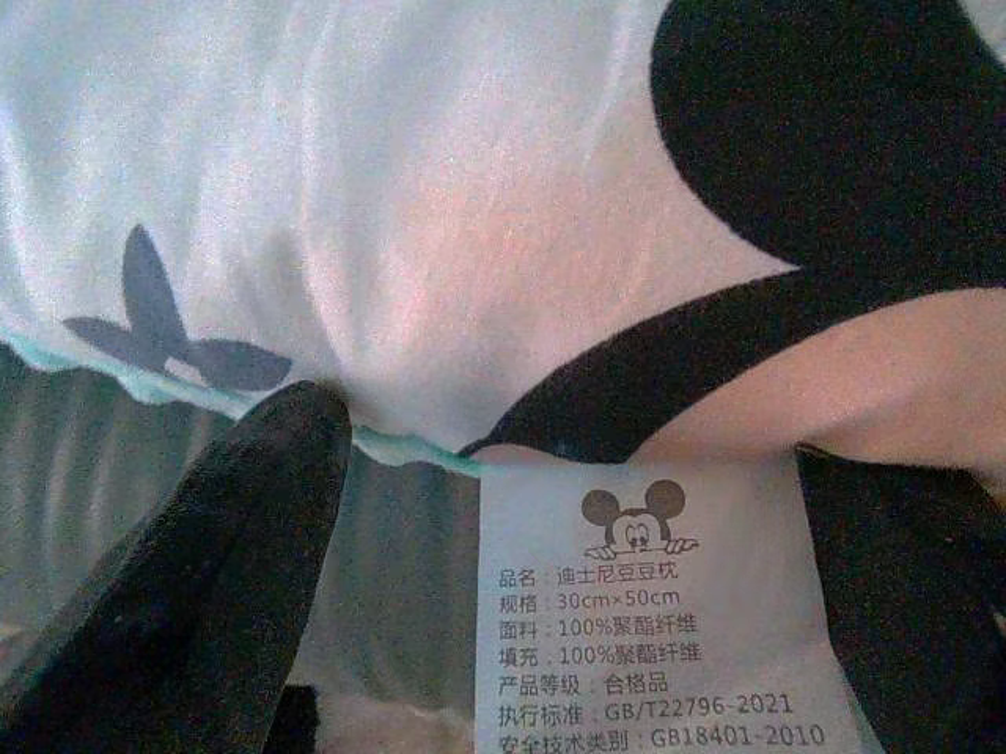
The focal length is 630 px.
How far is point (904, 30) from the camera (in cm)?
6.0
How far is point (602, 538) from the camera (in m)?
0.09
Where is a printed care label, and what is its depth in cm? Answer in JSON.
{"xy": [643, 614], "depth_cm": 9.0}
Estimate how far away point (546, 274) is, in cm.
7.3
